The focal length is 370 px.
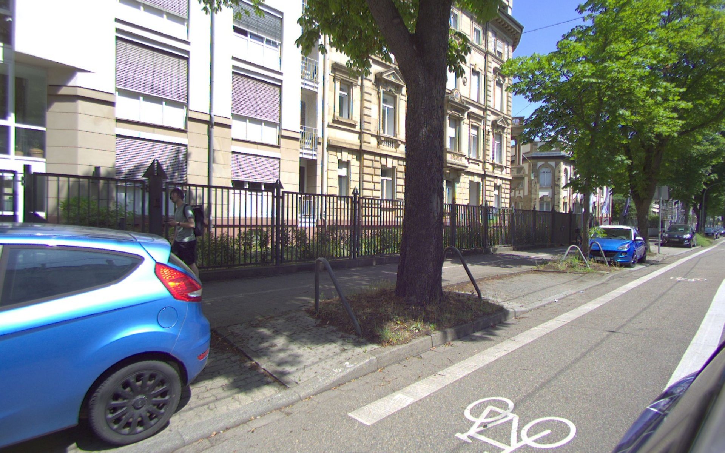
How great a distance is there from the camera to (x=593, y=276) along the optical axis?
1058 centimetres

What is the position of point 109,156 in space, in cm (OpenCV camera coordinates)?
(-767, -196, 1159)

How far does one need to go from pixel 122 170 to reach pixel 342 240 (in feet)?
24.1

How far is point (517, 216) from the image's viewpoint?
17.9 metres

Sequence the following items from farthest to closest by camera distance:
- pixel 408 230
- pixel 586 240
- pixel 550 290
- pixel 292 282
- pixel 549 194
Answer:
pixel 549 194 → pixel 586 240 → pixel 550 290 → pixel 292 282 → pixel 408 230

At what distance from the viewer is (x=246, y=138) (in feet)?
48.8

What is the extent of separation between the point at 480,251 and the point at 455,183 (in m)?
10.5

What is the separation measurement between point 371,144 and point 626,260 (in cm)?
1174

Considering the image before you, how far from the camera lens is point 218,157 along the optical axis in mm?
13917

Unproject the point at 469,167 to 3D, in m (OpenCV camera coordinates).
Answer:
(7.69, -3.61, 25.67)

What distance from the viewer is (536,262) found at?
1291 cm

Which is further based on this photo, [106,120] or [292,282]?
[106,120]

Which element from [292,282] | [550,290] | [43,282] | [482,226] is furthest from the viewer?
[482,226]

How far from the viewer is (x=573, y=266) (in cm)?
1161

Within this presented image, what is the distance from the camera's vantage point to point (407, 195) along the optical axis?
19.3 feet

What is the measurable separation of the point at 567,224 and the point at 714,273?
11.7 meters

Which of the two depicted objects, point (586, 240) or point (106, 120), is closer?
point (106, 120)

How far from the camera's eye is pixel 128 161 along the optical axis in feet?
39.3

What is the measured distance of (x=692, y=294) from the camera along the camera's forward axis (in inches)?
315

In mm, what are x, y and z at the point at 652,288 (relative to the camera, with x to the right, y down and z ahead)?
(6975, 1509, 8877)

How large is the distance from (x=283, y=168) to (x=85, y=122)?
269 inches

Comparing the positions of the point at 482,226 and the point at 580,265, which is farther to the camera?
the point at 482,226

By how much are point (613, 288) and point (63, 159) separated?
50.2ft
